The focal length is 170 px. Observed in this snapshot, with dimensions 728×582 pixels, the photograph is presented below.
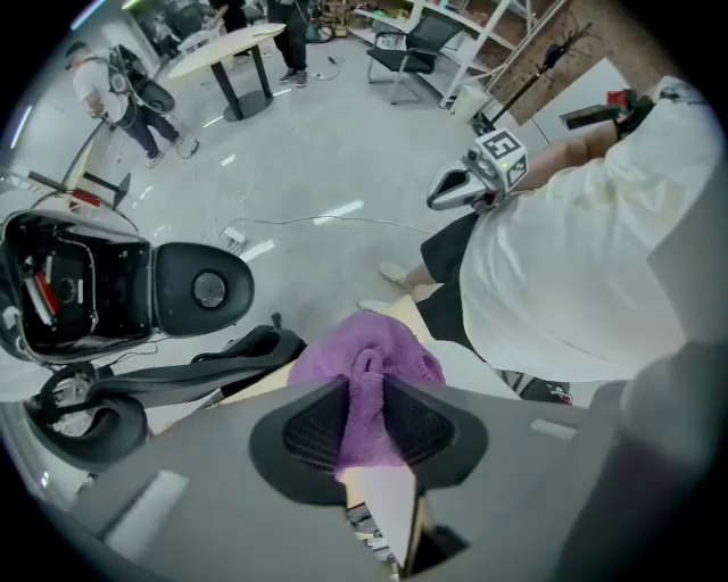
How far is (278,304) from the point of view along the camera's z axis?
107.3 centimetres

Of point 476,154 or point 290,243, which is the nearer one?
point 476,154

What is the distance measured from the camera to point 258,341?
566mm

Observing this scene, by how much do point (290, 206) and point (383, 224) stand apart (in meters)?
0.68

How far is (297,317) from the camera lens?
1.09 metres

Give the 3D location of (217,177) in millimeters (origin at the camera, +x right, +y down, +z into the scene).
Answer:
(-1196, -935, 1007)

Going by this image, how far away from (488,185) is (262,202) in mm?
1343

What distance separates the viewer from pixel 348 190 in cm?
115.1

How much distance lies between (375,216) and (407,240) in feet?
0.94

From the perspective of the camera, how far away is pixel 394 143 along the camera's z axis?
3.991ft

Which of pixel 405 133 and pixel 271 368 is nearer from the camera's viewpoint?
pixel 271 368

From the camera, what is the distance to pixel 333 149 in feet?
3.75

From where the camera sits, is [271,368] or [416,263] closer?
[271,368]

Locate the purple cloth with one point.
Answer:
[370,342]

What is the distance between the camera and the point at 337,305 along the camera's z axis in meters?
1.12

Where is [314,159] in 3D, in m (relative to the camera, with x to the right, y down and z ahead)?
(-0.377, -1.025, 1.122)

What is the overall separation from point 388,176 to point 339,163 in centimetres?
39.7

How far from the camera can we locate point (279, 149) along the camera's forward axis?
108.3cm
